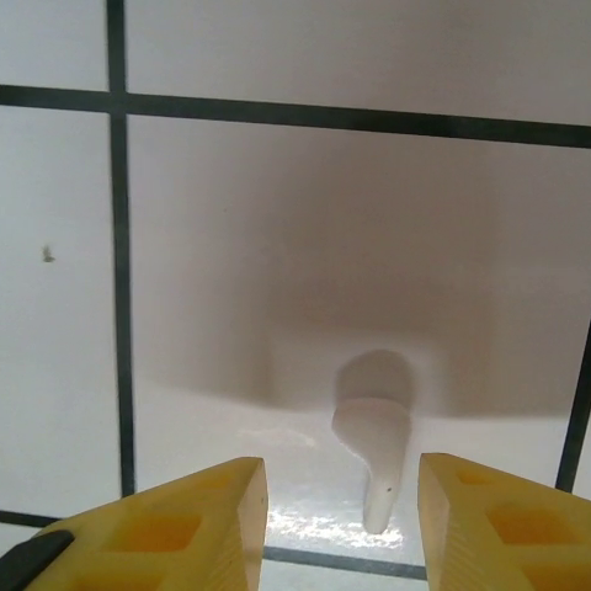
How much approach distance remains between the fingertips and the white earbud @ <374, 442>, in metres?
about 0.015m
How much do the fingers need to go left or right to get in line with the white earbud @ <374, 442>, in metres?
right: 0.008m
